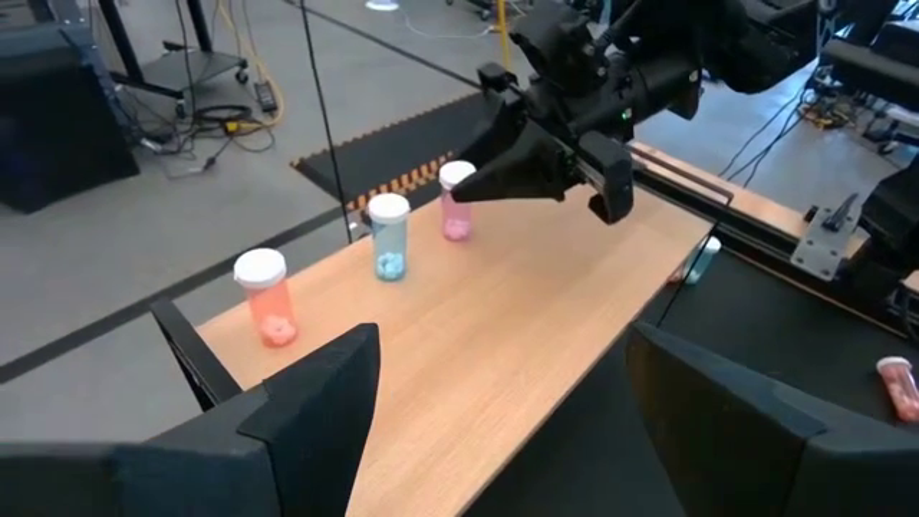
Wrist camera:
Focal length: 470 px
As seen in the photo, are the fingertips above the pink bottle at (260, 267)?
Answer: no
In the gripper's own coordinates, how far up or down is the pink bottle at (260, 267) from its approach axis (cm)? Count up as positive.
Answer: -3.3
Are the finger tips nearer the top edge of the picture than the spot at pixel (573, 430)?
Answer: yes
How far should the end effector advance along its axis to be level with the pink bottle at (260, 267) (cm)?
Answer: 13.9
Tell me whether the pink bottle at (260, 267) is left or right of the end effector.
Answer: left
